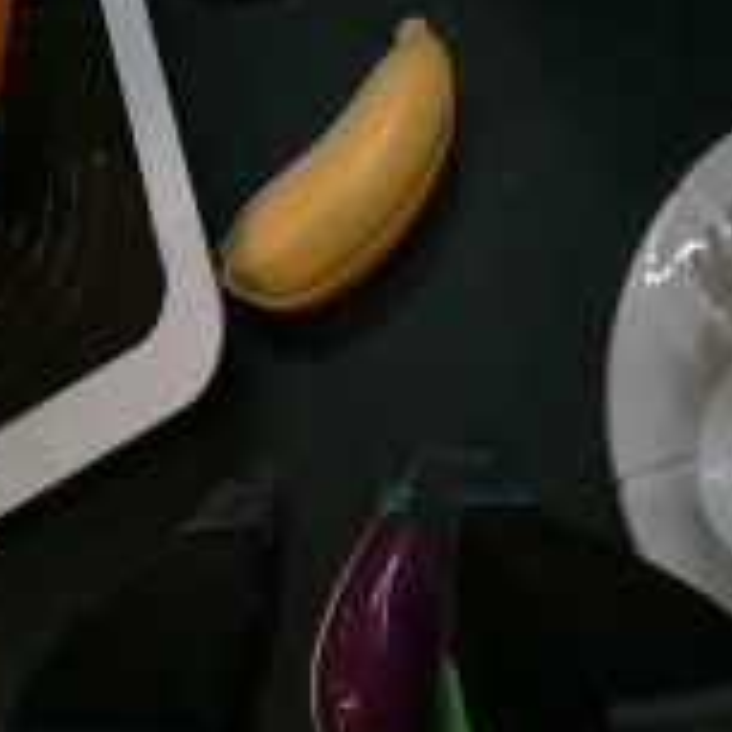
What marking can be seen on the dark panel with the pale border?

It has thin, curved lines that look like parts of concentric circles.

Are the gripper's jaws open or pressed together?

The gripper's jaws are open, with a gap between them.

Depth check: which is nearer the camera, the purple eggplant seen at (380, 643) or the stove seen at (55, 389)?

purple eggplant

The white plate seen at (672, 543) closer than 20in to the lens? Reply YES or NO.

YES

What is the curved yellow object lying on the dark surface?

It is a toy banana.

